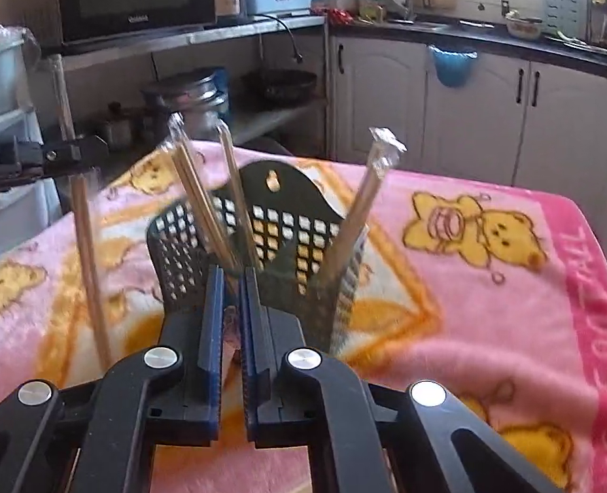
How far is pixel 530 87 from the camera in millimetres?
1222

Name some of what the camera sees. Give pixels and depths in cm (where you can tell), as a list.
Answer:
- pink bear blanket (528, 292): 42.6 cm
- dark perforated utensil holder (267, 246)

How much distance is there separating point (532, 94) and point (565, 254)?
1046 millimetres

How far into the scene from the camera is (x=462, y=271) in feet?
1.528

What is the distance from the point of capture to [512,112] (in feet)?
4.290

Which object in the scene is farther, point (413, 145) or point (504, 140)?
point (413, 145)

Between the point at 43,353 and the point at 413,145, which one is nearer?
the point at 43,353

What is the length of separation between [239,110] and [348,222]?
4.283ft

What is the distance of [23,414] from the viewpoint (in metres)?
0.057

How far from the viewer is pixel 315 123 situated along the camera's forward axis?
1.768 m

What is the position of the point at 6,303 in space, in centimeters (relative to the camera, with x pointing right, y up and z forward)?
(-35.2, -8.6, 38.7)

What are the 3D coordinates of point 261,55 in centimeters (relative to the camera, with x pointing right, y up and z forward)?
(-18.1, 90.1, 174.9)

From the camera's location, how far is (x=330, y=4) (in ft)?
5.566

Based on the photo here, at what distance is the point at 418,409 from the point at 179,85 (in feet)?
3.803

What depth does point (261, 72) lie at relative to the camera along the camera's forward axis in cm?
162.7

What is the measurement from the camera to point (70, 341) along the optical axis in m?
0.357

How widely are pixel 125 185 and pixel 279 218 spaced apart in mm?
422

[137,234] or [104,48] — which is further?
[104,48]
